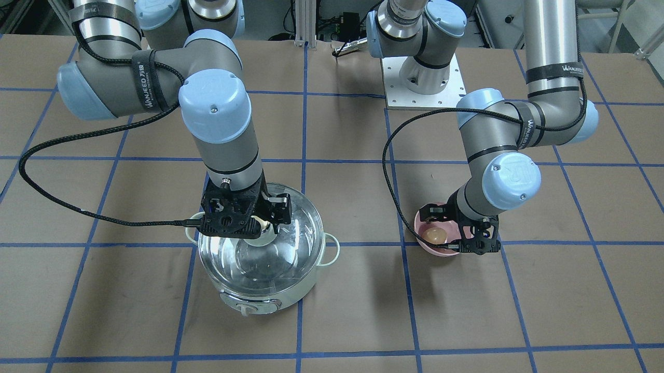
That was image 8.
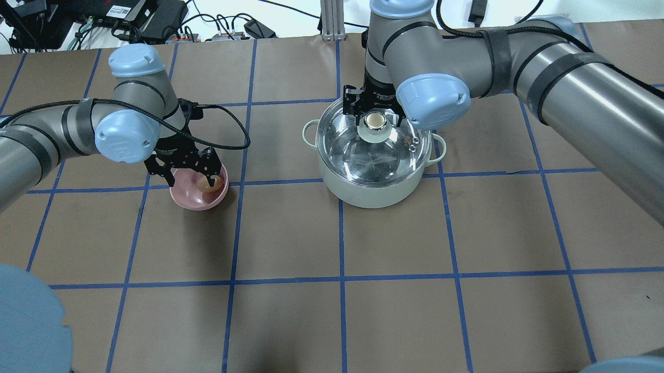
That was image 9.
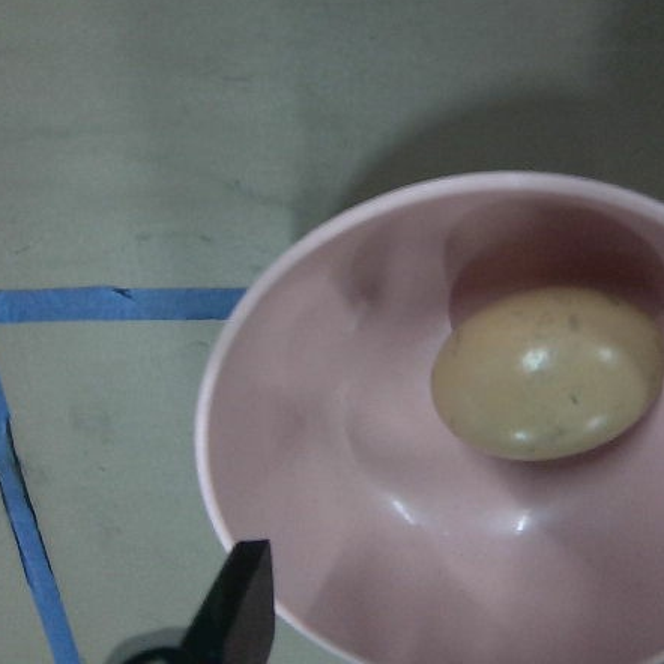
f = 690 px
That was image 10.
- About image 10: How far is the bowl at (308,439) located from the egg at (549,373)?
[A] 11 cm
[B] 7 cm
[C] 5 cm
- B
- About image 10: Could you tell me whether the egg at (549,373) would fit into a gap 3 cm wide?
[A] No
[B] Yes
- A
